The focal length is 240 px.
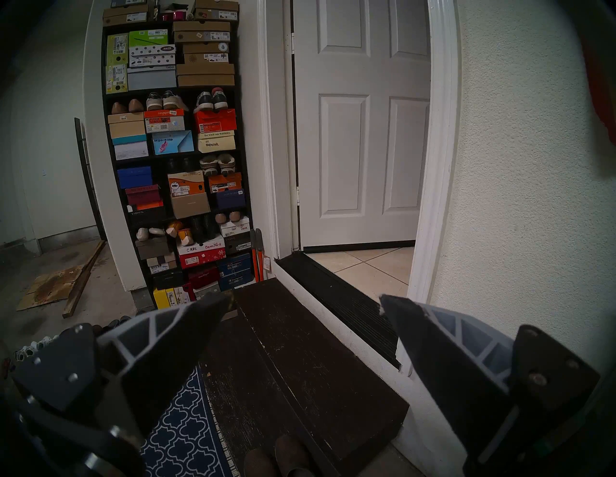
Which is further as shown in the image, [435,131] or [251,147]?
[251,147]

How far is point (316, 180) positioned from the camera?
1.19 metres

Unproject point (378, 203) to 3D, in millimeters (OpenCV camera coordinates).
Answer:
(393, -182, 1245)

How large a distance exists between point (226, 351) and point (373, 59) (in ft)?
5.11

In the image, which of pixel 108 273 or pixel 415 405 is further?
pixel 108 273

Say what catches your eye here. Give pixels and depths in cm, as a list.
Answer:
- dark wooden step [301, 366]: 82.1 cm

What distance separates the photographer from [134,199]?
1145 millimetres

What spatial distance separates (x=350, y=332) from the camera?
835mm

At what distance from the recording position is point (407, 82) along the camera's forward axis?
1.03 m

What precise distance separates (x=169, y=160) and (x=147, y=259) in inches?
22.95

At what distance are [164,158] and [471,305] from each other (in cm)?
145.3

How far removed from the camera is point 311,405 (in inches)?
26.58

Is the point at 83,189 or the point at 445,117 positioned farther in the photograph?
the point at 83,189

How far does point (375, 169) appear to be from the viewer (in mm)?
1178

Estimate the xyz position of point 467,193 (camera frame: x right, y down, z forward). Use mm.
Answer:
(307, -83, 414)

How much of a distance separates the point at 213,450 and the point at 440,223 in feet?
3.75

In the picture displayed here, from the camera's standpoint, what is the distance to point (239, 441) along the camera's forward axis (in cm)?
69.5

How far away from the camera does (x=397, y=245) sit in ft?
4.44
